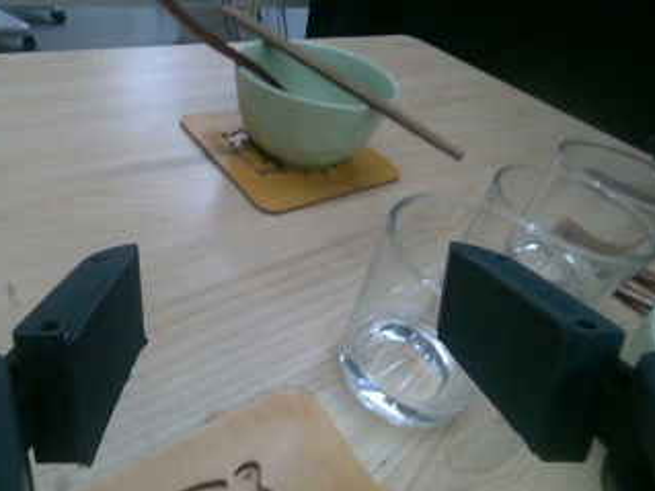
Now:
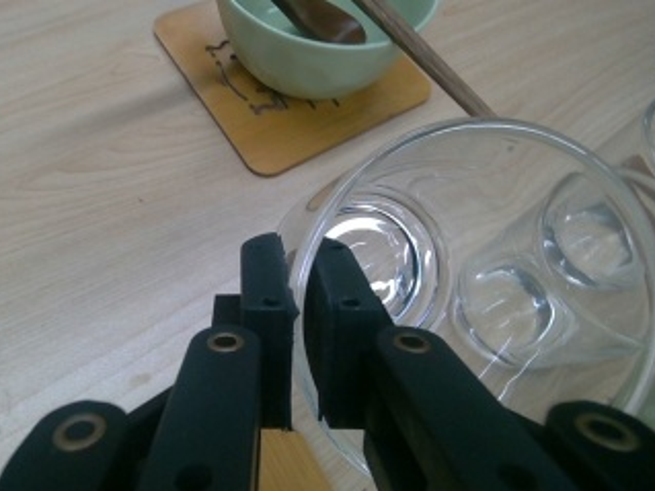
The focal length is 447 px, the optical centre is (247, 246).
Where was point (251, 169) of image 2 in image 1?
[258, 207]
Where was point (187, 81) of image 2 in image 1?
[206, 151]
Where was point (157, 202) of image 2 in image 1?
[177, 222]
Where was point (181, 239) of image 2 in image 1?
[198, 248]
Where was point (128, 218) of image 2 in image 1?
[152, 230]
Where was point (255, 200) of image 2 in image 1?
[262, 228]
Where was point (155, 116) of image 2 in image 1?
[178, 169]
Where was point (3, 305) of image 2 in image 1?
[30, 280]
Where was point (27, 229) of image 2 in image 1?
[62, 229]
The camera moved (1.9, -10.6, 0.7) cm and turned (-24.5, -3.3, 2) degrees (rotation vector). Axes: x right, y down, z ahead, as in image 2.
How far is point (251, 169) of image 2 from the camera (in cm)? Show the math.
Match in image 1: (258, 207)
Lens distortion: small
Without the rotation = (258, 207) rotated by (24.5, 3.3, -2) degrees = (282, -8)
Parallax in y = -8 − 169 = -177 px
Pixels from centre = -8 − 246 = -254 px
Depth = (focal length × move down − pixels from centre × move ahead) ÷ parallax = (447 × (-10.6) − (-254) × 0.7) ÷ (-177) = (-4738.2 − (-177.8)) ÷ (-177) = -4560.4 ÷ (-177) = 25.8 cm
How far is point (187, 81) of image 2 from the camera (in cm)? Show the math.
Match in image 1: (206, 151)
Lens distortion: small
Without the rotation = (206, 151) rotated by (24.5, 3.3, -2) degrees = (218, -82)
Parallax in y = -82 − 81 = -163 px
Pixels from centre = -82 − 246 = -328 px
Depth = (focal length × move down − pixels from centre × move ahead) ÷ parallax = (447 × (-10.6) − (-328) × 0.7) ÷ (-163) = (-4738.2 − (-229.6)) ÷ (-163) = -4508.6 ÷ (-163) = 27.7 cm
